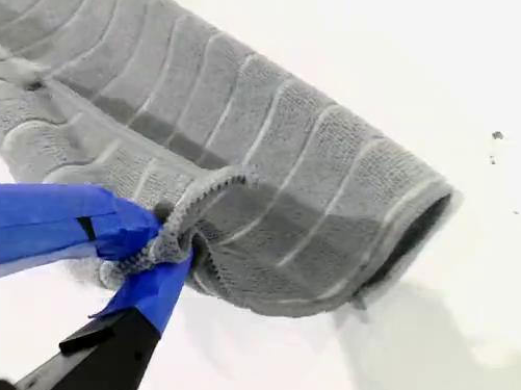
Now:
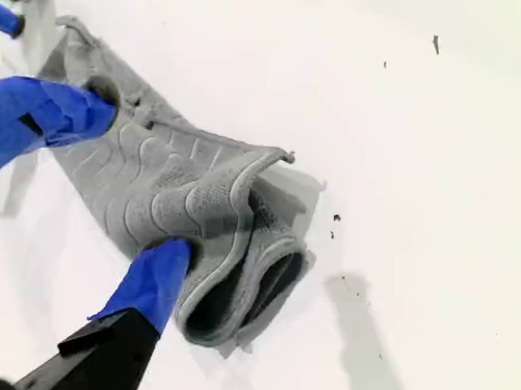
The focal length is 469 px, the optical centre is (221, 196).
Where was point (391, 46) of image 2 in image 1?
out of view
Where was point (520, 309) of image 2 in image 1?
out of view
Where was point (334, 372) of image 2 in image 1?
[505, 321]
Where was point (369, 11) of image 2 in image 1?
out of view
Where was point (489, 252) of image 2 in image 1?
out of view
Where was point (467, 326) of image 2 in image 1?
out of view
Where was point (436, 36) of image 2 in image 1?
out of view
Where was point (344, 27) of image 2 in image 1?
out of view
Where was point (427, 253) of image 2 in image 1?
out of view
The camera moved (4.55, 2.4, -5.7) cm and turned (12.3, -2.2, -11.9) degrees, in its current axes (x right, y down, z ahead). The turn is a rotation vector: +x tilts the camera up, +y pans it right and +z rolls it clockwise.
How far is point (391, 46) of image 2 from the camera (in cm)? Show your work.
In image 1: out of view, so can't triangulate
Depth: about 22.9 cm
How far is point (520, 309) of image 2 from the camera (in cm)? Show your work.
In image 1: out of view, so can't triangulate
Depth: about 17.4 cm
